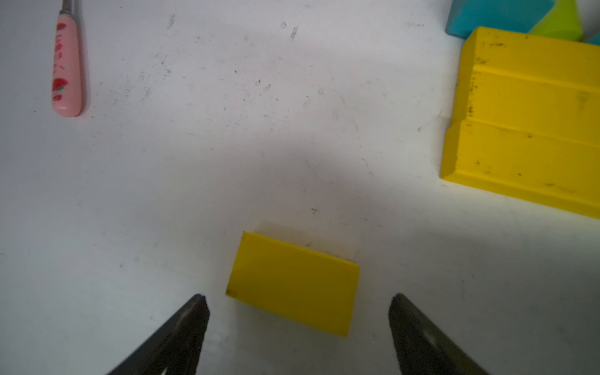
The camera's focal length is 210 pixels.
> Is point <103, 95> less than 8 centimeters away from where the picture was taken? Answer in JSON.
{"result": false}
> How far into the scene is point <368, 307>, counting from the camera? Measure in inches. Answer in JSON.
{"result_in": 4.3}
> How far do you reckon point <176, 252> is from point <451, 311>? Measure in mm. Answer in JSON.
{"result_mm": 151}
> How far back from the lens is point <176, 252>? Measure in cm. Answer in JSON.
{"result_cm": 12.3}
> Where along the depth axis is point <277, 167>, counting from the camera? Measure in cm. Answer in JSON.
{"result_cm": 13.0}
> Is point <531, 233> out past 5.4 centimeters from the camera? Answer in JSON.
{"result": true}
